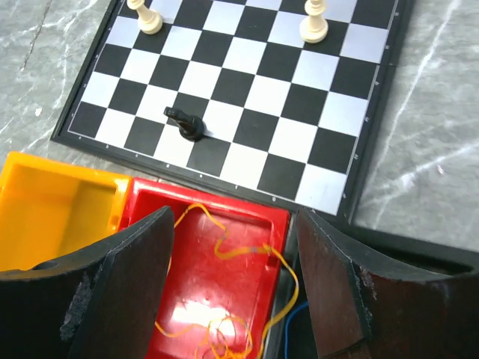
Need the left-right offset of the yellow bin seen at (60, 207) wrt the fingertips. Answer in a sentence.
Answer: With respect to the gripper tips, the lateral displacement of the yellow bin seen at (60, 207) is 18.7 cm to the left.
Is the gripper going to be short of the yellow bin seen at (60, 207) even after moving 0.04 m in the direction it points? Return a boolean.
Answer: True
